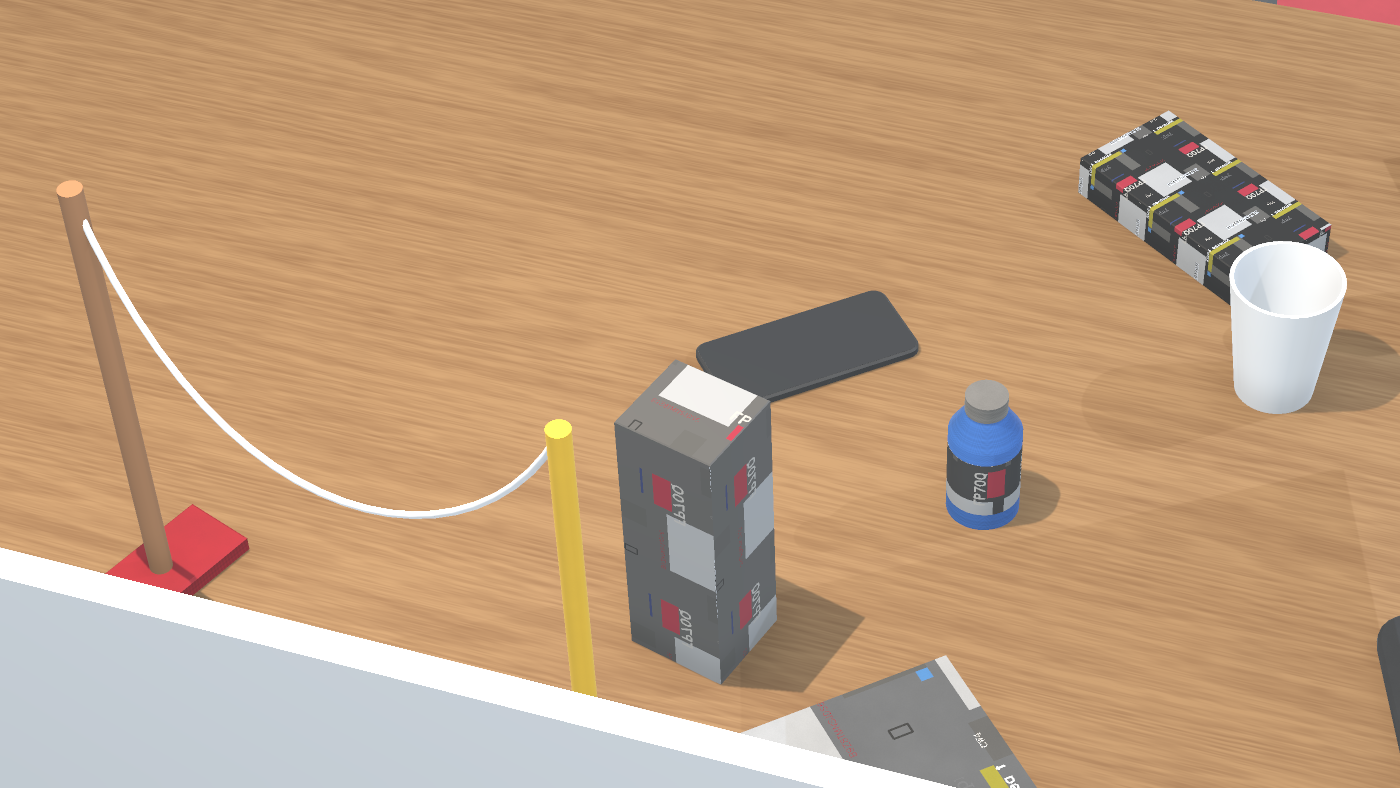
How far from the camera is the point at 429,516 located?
5.708 ft

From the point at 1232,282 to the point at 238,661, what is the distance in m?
0.831

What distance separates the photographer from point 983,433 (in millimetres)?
2002

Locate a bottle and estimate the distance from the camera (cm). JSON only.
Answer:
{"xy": [984, 458], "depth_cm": 200.7}

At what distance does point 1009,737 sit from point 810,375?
360 millimetres

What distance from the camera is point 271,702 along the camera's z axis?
1588 millimetres

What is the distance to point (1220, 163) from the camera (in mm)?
2276

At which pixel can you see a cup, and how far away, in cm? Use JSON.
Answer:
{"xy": [1282, 322], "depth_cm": 205.1}

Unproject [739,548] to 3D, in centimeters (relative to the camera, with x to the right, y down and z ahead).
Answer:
(2.6, 10.0, 190.4)

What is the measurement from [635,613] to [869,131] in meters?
0.573

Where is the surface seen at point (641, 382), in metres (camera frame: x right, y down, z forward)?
(-0.043, -0.009, 2.177)

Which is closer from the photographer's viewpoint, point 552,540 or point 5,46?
point 552,540

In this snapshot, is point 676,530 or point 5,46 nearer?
point 676,530

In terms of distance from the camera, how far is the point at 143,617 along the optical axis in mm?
1574

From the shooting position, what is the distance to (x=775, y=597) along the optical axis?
6.513ft

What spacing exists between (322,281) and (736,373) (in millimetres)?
343

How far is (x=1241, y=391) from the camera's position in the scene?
6.995ft

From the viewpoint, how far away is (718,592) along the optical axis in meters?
1.902

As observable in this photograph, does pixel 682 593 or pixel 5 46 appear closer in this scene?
pixel 682 593
